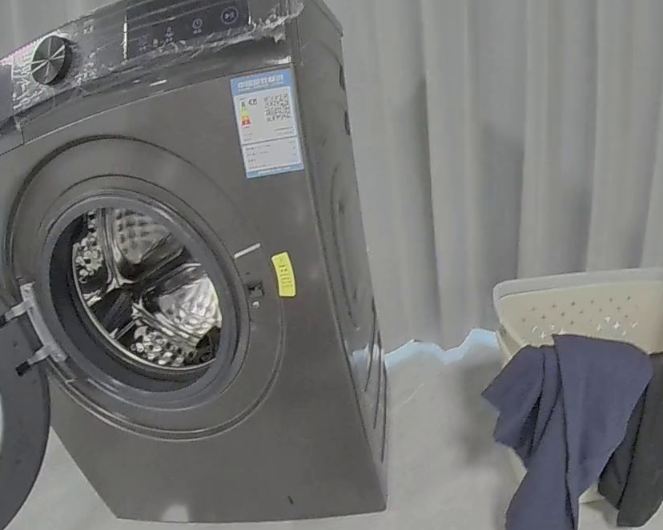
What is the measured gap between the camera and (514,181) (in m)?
0.957

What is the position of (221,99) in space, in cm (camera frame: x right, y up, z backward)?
(-12.6, 18.1, -46.7)

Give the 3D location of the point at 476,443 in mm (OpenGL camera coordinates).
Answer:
(293, -377, -784)

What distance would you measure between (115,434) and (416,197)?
825mm

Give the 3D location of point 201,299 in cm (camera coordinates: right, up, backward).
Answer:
(-28.1, -6.8, -91.8)

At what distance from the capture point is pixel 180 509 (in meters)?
0.734

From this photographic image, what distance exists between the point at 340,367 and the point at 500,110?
0.735 metres

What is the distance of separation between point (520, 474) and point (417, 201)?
69.0 centimetres

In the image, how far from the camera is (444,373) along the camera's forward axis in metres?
1.055

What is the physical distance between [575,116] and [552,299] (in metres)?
0.522

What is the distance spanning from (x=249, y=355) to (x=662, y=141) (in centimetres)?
108.1

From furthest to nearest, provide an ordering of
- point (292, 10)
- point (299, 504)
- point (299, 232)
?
point (299, 504), point (299, 232), point (292, 10)

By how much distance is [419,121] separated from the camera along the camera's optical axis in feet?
3.166

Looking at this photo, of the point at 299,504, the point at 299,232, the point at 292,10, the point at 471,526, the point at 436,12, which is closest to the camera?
the point at 292,10

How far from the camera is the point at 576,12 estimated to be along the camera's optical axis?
80.5cm

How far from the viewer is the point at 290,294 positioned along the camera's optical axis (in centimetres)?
53.4

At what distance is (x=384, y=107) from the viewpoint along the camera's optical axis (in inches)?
39.84

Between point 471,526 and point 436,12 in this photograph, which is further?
point 436,12

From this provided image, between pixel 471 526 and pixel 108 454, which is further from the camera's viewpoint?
pixel 108 454

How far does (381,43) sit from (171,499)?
1.065m

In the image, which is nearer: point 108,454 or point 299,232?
point 299,232

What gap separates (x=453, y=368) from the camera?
106.9cm

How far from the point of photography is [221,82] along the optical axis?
1.510 feet
